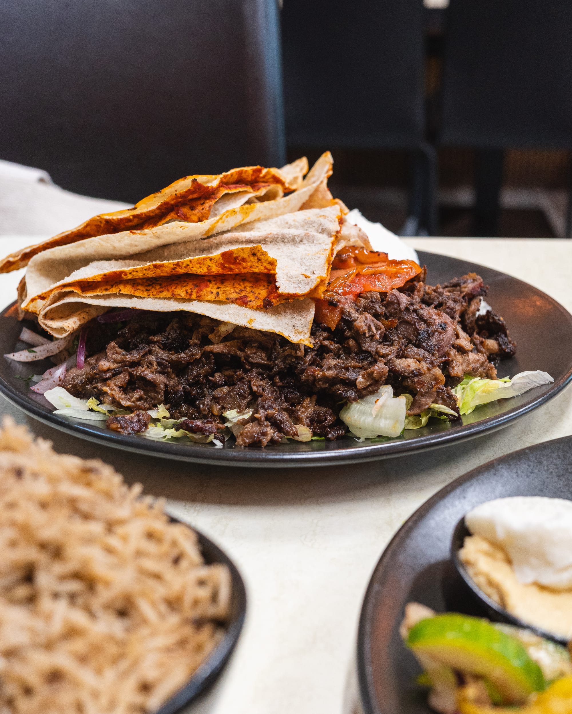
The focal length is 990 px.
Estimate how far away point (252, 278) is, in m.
0.448
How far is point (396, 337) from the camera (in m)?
0.458
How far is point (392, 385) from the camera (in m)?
0.445
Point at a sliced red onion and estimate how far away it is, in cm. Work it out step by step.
Position in the image: (41, 350)
Opposite edges: (7, 358), (73, 338)
Apparent size = √((73 - 7)² + (358 - 338)²) = 69 px
Physical size ≈ 3.3 cm
Distance = focal length × physical size / apparent size = 990 × 3.3 / 69 = 47.3 cm
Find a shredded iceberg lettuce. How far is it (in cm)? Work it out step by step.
Position in the image: (496, 388)
Opposite edges: (458, 397), (550, 377)
Apparent size = √((550 - 458)² + (397 - 377)²) = 94 px
Physical size ≈ 4.2 cm
Distance = focal length × physical size / apparent size = 990 × 4.2 / 94 = 44.2 cm
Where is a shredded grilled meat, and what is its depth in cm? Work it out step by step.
Position in the image: (292, 373)
Opposite edges: (67, 387), (507, 338)
Apparent size = √((507 - 67)² + (387 - 338)²) = 443 px
Physical size ≈ 20.1 cm
Distance = focal length × physical size / apparent size = 990 × 20.1 / 443 = 44.9 cm
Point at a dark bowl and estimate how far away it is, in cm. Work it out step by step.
Position in the image: (482, 597)
Opposite edges: (451, 538), (561, 644)
Apparent size = √((561 - 451)² + (644 - 538)²) = 153 px
Physical size ≈ 5.0 cm
Distance = focal length × physical size / apparent size = 990 × 5.0 / 153 = 32.4 cm
